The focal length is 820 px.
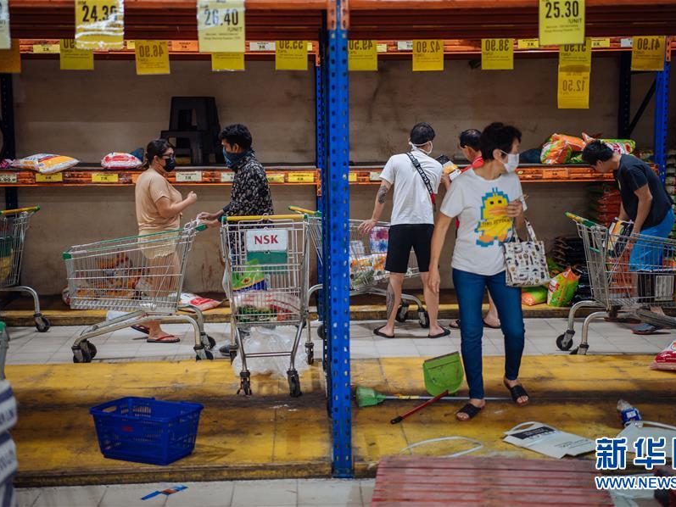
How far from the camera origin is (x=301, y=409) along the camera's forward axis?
17.0 feet

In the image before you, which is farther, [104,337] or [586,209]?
[586,209]

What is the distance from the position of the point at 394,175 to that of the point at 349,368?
3132mm

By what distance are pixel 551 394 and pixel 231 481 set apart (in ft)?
7.44

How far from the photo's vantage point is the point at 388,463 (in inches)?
150

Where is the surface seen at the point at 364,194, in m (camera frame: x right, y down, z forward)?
(0.29, -0.65, 8.98)

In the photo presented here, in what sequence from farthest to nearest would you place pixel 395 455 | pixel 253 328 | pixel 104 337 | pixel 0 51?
pixel 104 337, pixel 253 328, pixel 0 51, pixel 395 455

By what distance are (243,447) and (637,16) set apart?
332 cm

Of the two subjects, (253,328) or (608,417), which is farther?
(253,328)

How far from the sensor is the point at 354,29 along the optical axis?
4.74m

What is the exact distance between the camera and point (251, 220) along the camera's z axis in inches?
228

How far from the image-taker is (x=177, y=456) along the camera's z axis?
443 cm

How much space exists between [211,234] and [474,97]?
3.25 metres

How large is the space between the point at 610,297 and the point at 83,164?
5499mm

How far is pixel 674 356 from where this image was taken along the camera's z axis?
5.88 metres

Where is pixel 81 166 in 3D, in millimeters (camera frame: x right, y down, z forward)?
(-2678, -909, 8553)

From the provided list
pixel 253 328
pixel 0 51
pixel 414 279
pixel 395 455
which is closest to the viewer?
pixel 395 455

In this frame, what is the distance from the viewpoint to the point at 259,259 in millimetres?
5451

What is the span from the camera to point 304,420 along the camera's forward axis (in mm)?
5014

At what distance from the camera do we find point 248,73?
878cm

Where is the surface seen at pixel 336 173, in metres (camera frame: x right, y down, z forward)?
(-0.01, -0.42, 4.26)

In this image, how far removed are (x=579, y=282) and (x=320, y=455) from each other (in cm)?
455
